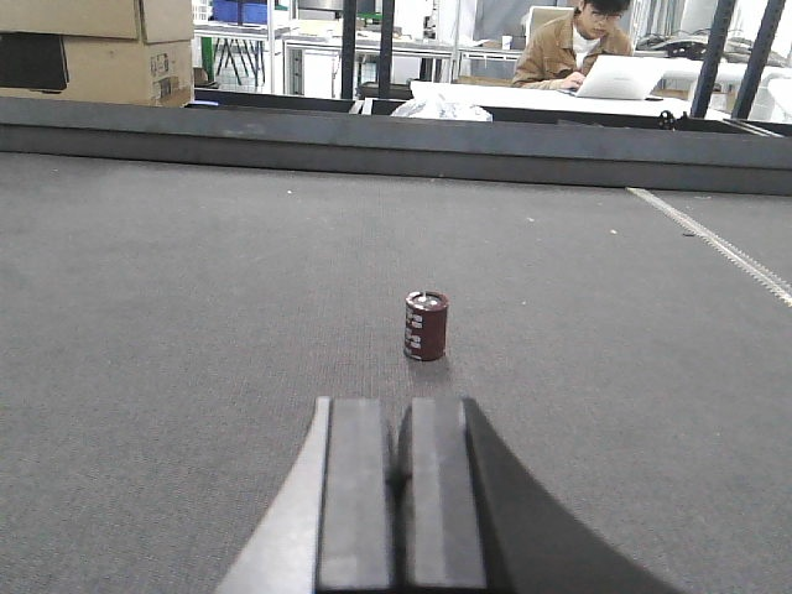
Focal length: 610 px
A gripper closing on the cylindrical capacitor needs an opening of about 0.028 meters.
The longest visible dimension of the cylindrical capacitor is 0.049 meters.
Of the two, the cylindrical capacitor and the cardboard box at <125, 48>, the farther is the cardboard box.
